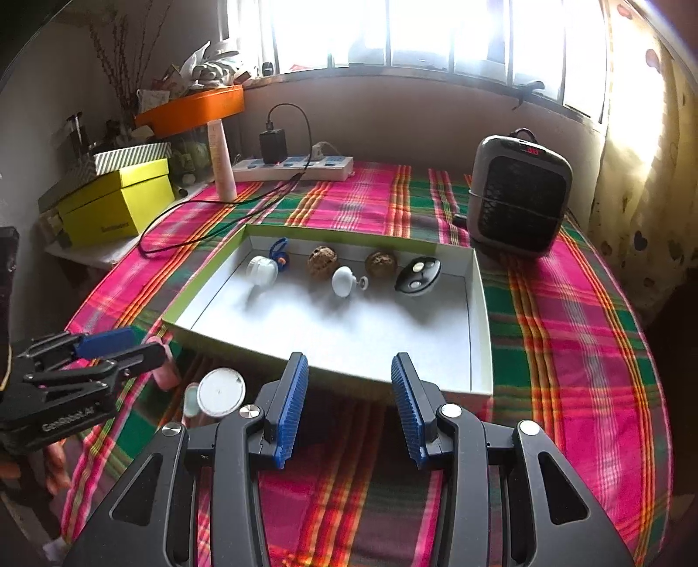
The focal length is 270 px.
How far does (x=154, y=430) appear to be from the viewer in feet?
0.479

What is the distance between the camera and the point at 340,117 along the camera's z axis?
526mm

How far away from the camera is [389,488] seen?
0.126 metres

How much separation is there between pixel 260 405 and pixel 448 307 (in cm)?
18.7

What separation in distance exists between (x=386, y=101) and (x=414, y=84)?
3.07 inches

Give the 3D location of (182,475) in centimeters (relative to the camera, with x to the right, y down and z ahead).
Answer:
(-4.5, 5.0, 5.1)

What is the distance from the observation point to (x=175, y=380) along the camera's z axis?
170mm

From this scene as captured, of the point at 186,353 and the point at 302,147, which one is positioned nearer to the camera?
the point at 186,353

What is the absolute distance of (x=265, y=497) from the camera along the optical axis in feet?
0.400

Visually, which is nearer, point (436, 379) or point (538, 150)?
point (436, 379)

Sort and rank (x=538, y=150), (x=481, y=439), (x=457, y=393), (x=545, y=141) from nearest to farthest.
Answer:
(x=481, y=439)
(x=457, y=393)
(x=538, y=150)
(x=545, y=141)

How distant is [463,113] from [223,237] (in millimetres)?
534

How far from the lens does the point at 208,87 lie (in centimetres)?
38.6

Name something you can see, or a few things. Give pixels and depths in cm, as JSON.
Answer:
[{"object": "white tray", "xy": [349, 336], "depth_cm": 20.8}]

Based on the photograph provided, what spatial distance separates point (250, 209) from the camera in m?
0.382

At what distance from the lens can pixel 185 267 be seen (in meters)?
0.286

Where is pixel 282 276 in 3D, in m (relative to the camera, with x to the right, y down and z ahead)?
(-0.063, -0.016, 0.261)

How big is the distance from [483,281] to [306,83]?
586 mm
